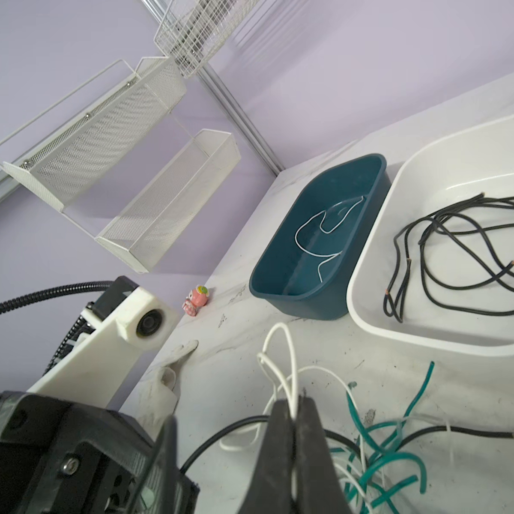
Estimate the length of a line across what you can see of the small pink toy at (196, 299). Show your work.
Actual span ≈ 6.2 cm
Edges: (186, 312), (206, 288)
Span in pixels = sqrt((206 - 186)^2 + (312 - 288)^2) = 31 px
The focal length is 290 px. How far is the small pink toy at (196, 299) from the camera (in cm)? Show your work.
Depth = focal length * actual span / span in pixels = 290 * 6.2 / 31 = 58.0 cm
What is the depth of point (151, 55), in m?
0.681
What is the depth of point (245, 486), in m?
0.288
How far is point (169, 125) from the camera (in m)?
0.698
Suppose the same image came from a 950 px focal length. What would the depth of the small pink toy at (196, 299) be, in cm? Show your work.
Depth = focal length * actual span / span in pixels = 950 * 6.2 / 31 = 190.0 cm
